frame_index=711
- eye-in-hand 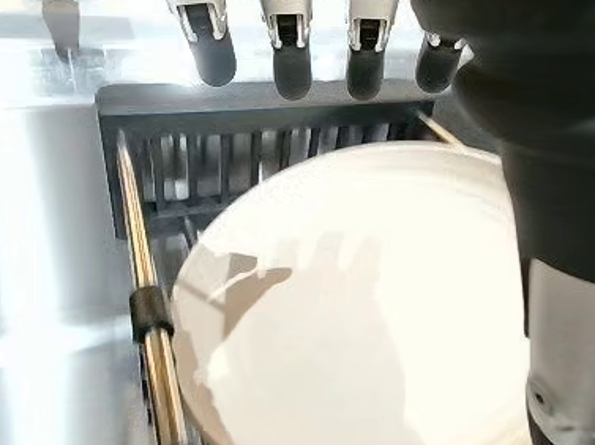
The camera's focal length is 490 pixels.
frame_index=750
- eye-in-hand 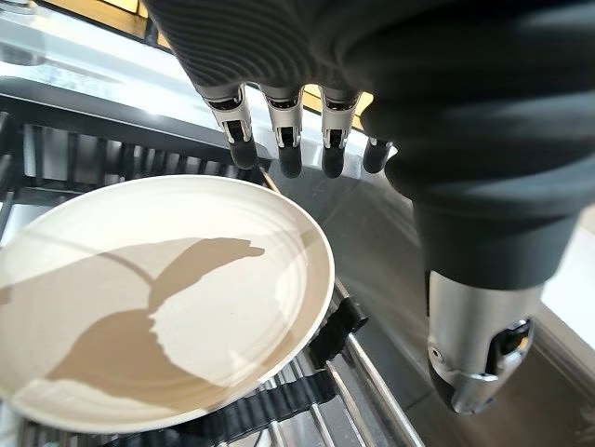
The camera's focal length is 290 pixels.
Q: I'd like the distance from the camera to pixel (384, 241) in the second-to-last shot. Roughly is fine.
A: Around 0.28m.
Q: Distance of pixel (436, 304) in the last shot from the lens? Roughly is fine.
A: Around 0.08m.
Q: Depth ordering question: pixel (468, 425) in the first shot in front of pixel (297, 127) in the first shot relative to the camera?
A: Yep.
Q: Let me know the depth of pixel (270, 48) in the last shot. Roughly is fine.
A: Around 0.07m.
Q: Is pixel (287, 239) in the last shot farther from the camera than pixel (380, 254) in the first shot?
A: Nope.
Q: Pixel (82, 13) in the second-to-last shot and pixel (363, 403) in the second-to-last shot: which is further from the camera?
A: Pixel (82, 13) in the second-to-last shot.
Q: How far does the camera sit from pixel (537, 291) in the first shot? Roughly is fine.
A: Around 0.07m.
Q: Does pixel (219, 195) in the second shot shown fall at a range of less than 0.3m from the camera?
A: Yep.
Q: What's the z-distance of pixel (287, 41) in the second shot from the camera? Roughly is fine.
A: Around 0.06m.
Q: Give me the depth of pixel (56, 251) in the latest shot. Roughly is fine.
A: Around 0.19m.
